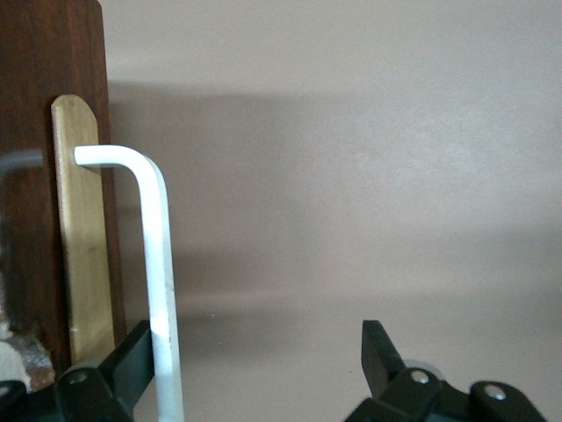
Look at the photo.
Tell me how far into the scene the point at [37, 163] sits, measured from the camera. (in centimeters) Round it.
13 centimetres

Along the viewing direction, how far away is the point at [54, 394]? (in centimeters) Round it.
10 centimetres

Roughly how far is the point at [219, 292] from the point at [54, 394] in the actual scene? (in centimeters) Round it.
19 centimetres

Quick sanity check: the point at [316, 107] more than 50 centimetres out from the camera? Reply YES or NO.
NO

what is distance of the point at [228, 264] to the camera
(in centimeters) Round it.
29 centimetres

